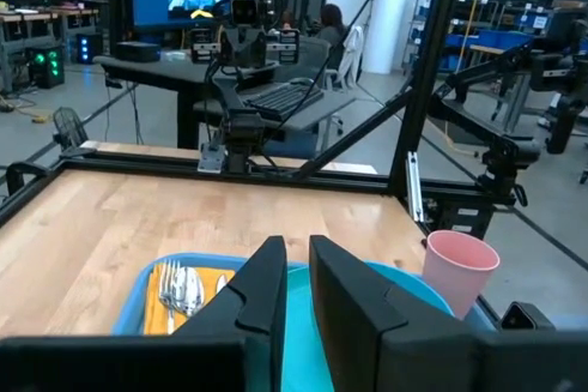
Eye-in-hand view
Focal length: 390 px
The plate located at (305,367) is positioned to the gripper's right.
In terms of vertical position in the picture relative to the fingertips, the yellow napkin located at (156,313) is further down.
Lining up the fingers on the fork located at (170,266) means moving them 125 millimetres to the left and 225 millimetres down.
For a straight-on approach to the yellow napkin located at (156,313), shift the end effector 128 millimetres to the left and 242 millimetres down.
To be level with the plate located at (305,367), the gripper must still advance 219 millimetres.
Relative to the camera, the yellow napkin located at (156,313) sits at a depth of 447 millimetres.
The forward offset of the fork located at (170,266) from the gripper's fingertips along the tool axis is 342 millimetres.
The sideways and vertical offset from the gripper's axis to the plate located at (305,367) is 41 millimetres to the right and 269 millimetres down.
